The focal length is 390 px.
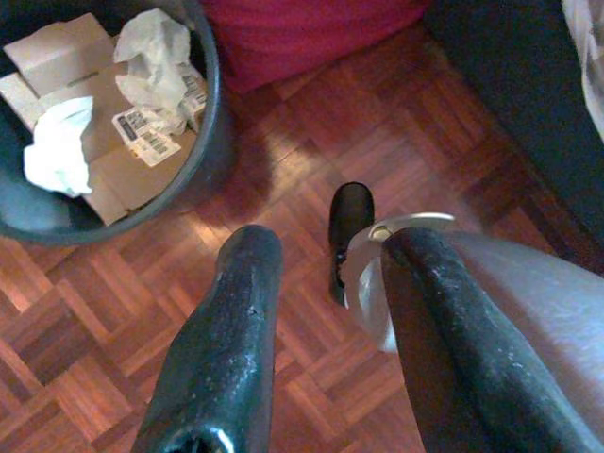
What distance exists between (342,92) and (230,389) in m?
0.631

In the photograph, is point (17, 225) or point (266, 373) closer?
point (266, 373)

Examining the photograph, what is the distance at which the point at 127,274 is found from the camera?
646mm

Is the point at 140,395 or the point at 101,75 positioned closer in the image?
the point at 101,75

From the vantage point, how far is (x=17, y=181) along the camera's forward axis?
1.353ft

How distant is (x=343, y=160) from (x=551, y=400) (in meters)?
0.595

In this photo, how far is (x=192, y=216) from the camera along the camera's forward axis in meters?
0.641

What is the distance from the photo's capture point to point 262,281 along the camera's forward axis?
0.238ft

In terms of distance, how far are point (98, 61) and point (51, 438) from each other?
2.078ft

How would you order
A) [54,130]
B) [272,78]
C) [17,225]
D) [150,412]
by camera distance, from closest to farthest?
1. [150,412]
2. [17,225]
3. [54,130]
4. [272,78]

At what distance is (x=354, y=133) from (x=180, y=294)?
0.400 m

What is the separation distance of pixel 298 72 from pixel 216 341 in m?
0.599

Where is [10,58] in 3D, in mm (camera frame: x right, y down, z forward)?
(-330, -188, 420)

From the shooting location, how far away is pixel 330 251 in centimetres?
63.3

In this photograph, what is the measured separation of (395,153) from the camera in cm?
62.9

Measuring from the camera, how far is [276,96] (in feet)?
2.076

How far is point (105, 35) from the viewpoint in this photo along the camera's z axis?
0.446 metres

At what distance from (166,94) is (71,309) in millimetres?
423

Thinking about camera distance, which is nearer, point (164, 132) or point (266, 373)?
point (266, 373)

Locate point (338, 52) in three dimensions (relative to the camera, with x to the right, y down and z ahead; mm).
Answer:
(51, -269, 580)

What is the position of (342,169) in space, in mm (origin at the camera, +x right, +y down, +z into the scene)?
(62, -96, 633)

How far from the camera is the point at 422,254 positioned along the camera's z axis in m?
0.083

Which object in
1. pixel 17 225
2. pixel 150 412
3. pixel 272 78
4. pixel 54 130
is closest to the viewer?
pixel 150 412
